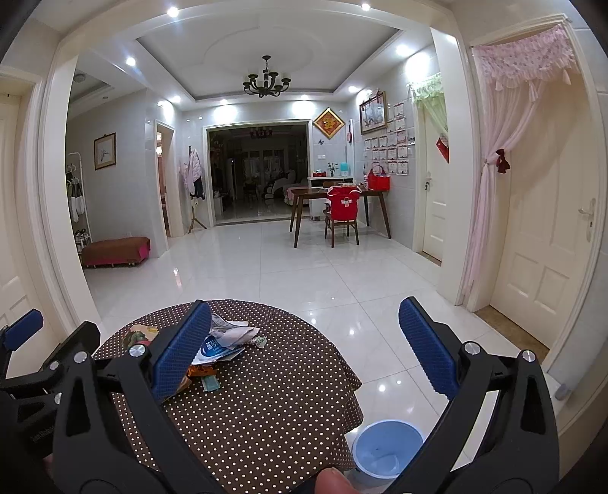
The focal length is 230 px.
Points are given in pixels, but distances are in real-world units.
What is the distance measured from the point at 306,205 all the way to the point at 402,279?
11.462 ft

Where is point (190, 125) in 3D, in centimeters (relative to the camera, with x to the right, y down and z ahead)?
(-231.0, -222.1, 397.1)

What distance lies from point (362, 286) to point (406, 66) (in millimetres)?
2740

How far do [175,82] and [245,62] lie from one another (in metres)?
1.090

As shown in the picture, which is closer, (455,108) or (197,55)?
(455,108)

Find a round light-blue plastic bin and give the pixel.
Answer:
[388, 448]

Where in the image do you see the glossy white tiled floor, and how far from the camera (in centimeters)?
[304, 274], 241.0 centimeters

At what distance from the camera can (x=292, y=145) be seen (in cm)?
525.2

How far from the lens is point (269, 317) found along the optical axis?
0.542 metres

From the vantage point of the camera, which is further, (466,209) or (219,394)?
(466,209)

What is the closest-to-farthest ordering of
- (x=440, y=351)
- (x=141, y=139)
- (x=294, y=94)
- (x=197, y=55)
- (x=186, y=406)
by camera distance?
(x=440, y=351) → (x=186, y=406) → (x=197, y=55) → (x=141, y=139) → (x=294, y=94)

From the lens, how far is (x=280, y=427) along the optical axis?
0.255 m

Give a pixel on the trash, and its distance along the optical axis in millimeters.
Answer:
[224,342], 406 millimeters

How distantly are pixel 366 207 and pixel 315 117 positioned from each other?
84.56 inches

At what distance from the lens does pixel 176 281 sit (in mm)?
2266

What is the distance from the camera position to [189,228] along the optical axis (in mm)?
4330

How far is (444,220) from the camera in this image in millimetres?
2348

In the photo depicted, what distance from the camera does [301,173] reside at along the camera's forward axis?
531.9 cm

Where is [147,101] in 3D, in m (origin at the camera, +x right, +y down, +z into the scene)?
(-2.294, -1.948, 2.423)

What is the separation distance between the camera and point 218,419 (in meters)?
0.261
